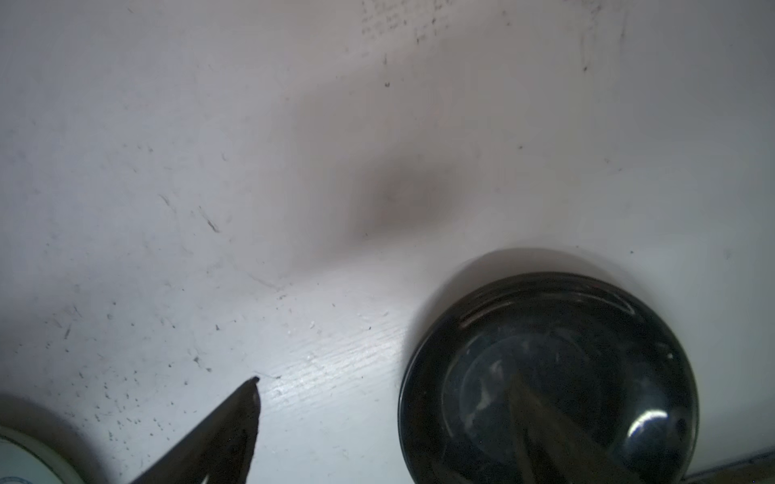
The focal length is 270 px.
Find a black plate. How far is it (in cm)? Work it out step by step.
Position in the image: (555, 326)
Edge pixels: (403, 378), (693, 378)
Apparent size = 693 - 403 = 290 px
True size: about 14.3 cm
Depth = focal length * true size / apparent size = 270 * 14.3 / 290 = 13.3 cm
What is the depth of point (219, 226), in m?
0.16
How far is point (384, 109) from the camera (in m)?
0.14
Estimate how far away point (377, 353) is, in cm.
16.1
